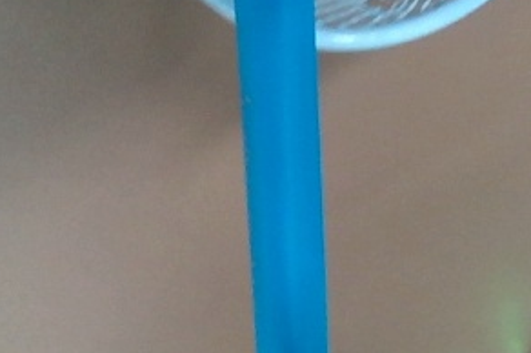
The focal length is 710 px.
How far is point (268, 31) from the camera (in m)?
0.12
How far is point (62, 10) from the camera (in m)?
0.26
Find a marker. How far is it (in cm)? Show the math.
Position in the image: (279, 195)
Endpoints: (250, 230), (325, 227)
Apparent size = √((325 − 250)² + (230 − 227)²) = 75 px
Actual size ≈ 1.4 cm
Distance from the camera = focal length × actual size / apparent size = 710 × 1.4 / 75 = 13.3 cm
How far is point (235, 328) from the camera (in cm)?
47.6
